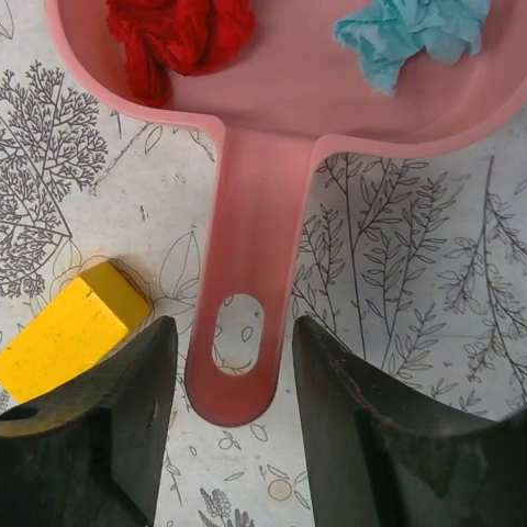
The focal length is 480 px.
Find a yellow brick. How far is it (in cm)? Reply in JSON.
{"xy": [97, 310], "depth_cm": 15.3}
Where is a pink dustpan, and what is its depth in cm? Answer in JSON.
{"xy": [288, 109], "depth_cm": 15.8}
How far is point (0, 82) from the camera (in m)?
0.167
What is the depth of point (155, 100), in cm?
15.5
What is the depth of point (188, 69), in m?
0.152
